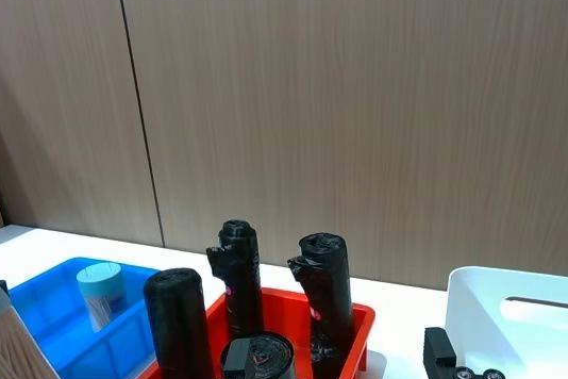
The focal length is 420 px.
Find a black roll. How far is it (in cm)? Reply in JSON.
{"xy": [173, 293], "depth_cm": 32.4}
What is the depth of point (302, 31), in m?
0.55
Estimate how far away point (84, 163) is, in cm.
74.6
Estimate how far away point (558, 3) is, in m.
0.46
